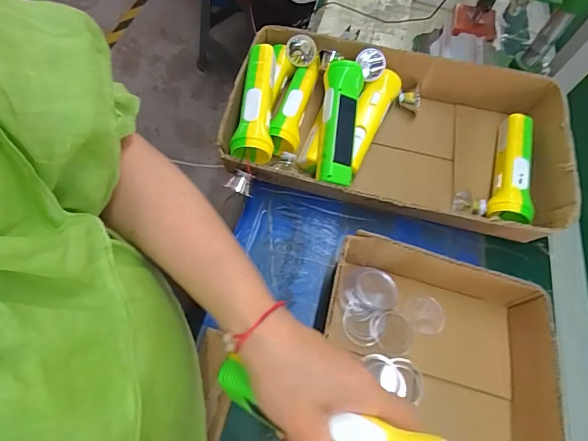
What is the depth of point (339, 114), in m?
0.496
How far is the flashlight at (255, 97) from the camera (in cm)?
51.2
